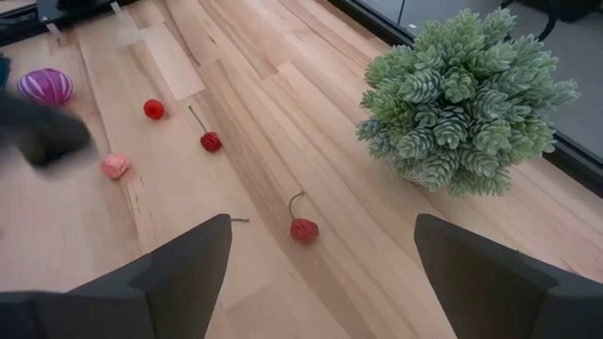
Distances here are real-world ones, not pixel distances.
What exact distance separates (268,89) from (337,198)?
7.12 inches

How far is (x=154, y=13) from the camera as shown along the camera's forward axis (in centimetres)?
52.9

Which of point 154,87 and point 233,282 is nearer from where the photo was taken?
point 233,282

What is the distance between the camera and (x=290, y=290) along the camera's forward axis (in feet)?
0.837

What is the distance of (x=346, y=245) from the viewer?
0.274m

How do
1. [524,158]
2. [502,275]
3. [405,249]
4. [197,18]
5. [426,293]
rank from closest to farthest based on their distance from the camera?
1. [502,275]
2. [524,158]
3. [426,293]
4. [405,249]
5. [197,18]

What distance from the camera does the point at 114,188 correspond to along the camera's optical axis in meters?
0.327

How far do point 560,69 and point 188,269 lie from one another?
207.1cm

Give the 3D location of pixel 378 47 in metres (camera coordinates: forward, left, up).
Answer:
(0.430, -0.112, 0.176)

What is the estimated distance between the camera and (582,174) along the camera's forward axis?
29.1 cm

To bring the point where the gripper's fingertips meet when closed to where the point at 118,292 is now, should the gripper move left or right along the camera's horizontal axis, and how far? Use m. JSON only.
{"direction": "left", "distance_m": 0.044}

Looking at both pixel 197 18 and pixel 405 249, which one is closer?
pixel 405 249

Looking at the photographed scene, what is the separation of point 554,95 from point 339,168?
0.594ft

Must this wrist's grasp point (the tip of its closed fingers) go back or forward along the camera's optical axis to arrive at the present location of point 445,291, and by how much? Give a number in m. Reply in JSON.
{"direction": "back", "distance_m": 0.020}

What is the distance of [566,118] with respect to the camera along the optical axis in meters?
1.373

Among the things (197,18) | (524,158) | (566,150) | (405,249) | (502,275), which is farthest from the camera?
(197,18)

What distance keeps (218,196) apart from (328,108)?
0.544 feet

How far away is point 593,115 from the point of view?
1371 mm

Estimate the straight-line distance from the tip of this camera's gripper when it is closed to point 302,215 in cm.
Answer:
18.6

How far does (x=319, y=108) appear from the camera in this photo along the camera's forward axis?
37.0 centimetres

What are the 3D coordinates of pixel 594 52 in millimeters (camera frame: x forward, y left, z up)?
(1583, -1541, 624)

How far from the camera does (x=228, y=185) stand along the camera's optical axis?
31.8 cm

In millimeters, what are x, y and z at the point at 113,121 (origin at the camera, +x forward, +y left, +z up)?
(386, 237, 65)

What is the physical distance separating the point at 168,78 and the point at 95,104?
0.328 feet

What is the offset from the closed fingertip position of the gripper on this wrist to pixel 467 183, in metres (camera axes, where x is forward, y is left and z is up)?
(0.110, -0.111, 0.010)

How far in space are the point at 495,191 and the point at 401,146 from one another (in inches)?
2.94

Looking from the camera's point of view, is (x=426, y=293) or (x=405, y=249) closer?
(x=426, y=293)
